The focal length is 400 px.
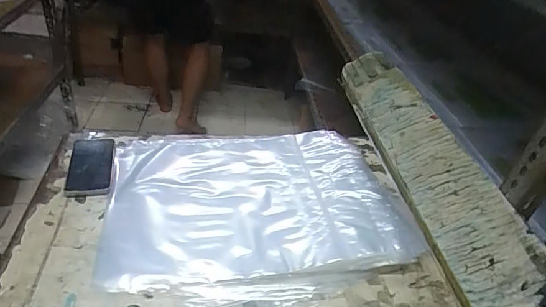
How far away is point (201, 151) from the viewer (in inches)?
33.02

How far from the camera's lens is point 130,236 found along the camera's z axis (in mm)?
649

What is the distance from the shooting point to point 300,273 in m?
0.624

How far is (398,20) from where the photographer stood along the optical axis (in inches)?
54.33

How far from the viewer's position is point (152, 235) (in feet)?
2.151

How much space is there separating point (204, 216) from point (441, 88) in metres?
0.837

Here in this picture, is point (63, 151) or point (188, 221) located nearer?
point (188, 221)

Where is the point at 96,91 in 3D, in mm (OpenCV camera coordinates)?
(-1024, -358, 2320)

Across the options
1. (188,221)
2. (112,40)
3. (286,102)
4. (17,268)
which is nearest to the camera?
(17,268)

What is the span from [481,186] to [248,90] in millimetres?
2527

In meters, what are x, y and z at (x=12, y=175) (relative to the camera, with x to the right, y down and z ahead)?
(-1.137, 0.096, 1.747)

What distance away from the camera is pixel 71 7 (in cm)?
220.1

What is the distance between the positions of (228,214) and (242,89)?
6.542 feet

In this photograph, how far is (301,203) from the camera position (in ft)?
2.441

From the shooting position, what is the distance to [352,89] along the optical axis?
281mm

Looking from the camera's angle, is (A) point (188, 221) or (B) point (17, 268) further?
(A) point (188, 221)

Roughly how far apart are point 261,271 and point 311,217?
0.147m

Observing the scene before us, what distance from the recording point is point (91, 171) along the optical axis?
0.746 meters

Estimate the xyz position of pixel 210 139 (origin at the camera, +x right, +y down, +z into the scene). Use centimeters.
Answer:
(-13.6, -3.0, 87.2)

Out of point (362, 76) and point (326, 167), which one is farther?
point (326, 167)

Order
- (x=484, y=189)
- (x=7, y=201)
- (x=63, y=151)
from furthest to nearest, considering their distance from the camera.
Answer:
(x=7, y=201) > (x=63, y=151) > (x=484, y=189)

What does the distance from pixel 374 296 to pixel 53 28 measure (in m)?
1.896

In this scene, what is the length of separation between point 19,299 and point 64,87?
167.1 cm
